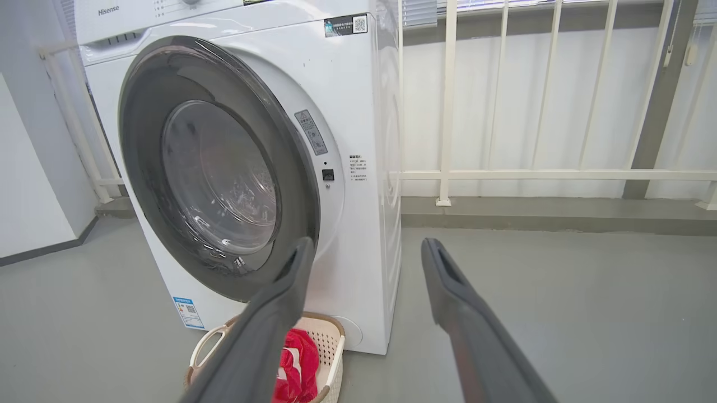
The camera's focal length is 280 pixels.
Prompt: Less than 0.51 m between the lens and the white railing at x=448, y=112?
Response: nope

Prompt: Can you tell how far the door at x=140, y=168 is from the camera?
Response: 0.576 m

Prompt: Where along the depth axis is the spot at pixel x=601, y=21, counting from the camera?
Response: 1.051 m

Prompt: From where this photo was taken, how far away is the spot at pixel x=322, y=276?
Response: 0.613 m

Prompt: Say the depth of the spot at pixel x=469, y=22.
Response: 1.176 m

Prompt: Which is more close to camera, the spot at pixel x=478, y=160 or the spot at pixel x=406, y=24?
Response: the spot at pixel x=406, y=24

Prompt: camera to the spot at pixel x=546, y=160 distance pls
Response: 1.314 m

